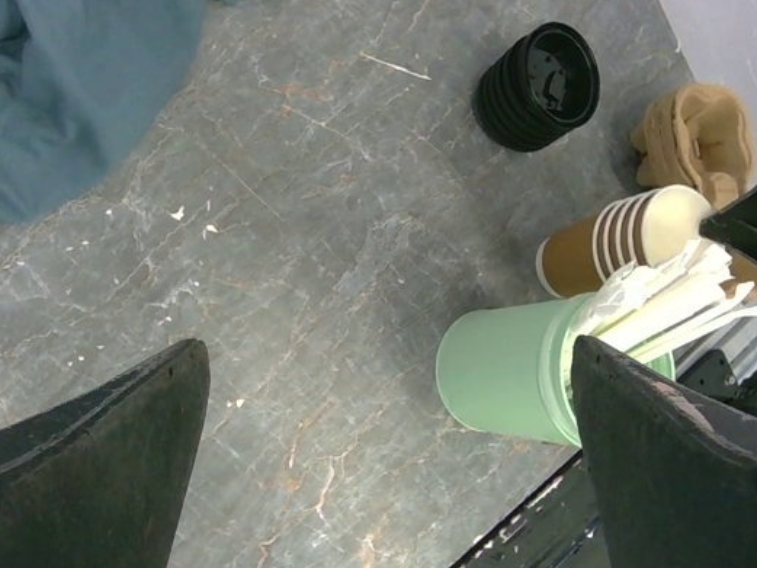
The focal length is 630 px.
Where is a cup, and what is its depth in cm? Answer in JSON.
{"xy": [644, 225], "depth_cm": 46.3}
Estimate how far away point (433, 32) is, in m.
0.574
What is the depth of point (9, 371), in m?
0.395
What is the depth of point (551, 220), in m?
0.608
